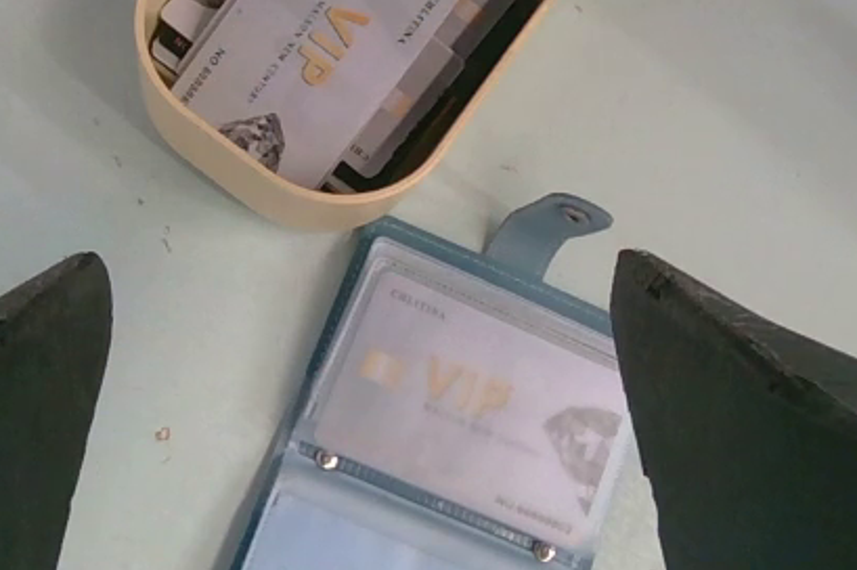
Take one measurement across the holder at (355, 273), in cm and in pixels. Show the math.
True size ≈ 9.7 cm
Edges: (299, 398), (608, 507)
Apparent size = √((608 − 299)² + (507 − 398)²) = 328 px
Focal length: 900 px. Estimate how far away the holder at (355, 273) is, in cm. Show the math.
Depth = focal length × true size ÷ apparent size = 900 × 9.7 ÷ 328 = 26.6 cm
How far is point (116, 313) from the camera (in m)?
0.269
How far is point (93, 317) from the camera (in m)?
0.138
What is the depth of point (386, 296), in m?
0.270
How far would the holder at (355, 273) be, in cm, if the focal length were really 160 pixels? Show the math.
Depth = focal length × true size ÷ apparent size = 160 × 9.7 ÷ 328 = 4.7 cm
